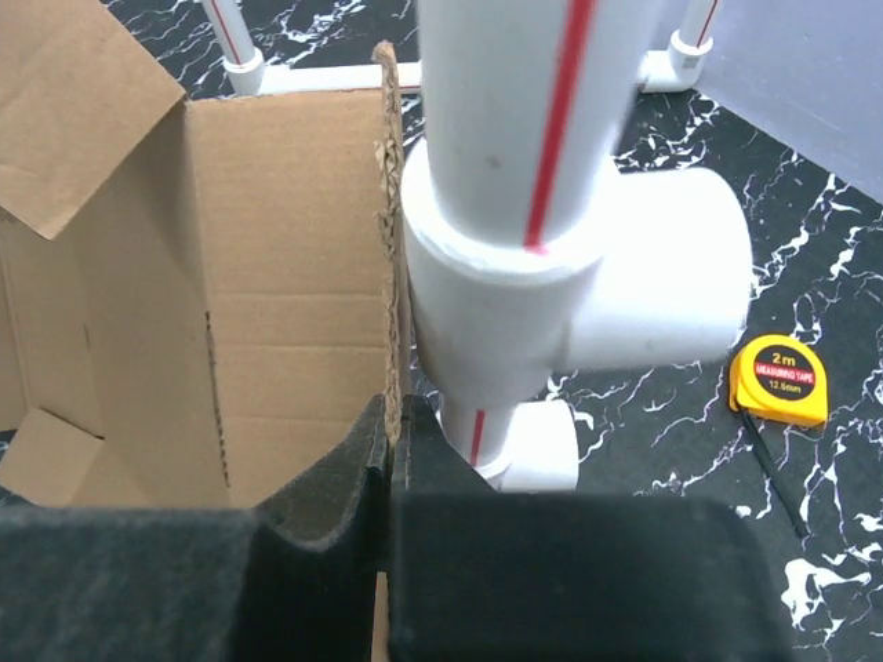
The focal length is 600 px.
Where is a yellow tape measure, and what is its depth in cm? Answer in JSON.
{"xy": [774, 371], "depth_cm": 39.4}
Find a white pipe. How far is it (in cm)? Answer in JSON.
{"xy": [515, 116], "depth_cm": 6.3}
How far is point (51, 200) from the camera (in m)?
0.14
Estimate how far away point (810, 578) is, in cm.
35.9
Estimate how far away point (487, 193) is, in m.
0.08
